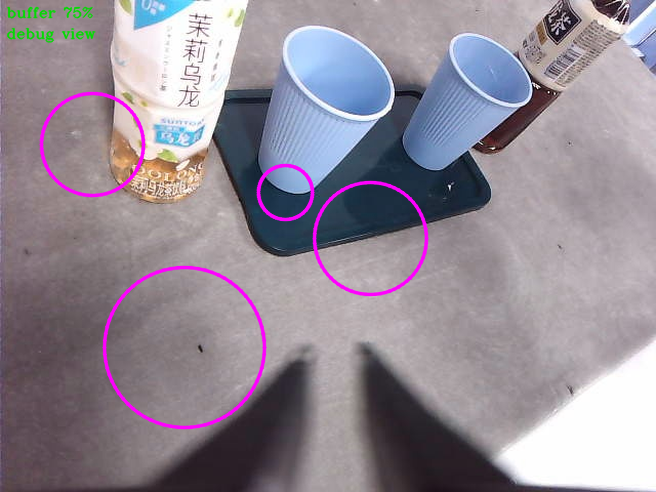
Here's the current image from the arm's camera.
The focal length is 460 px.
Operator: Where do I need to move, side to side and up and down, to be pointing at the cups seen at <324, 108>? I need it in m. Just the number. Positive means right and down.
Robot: (-0.008, -0.050)
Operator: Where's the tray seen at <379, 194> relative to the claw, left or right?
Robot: right
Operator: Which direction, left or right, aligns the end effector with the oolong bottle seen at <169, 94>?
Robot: left
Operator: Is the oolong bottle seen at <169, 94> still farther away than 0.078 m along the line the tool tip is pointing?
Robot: Yes
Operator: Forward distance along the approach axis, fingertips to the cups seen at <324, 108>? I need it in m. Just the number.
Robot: 0.201
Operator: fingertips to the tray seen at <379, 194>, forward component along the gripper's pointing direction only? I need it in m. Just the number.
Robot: 0.315
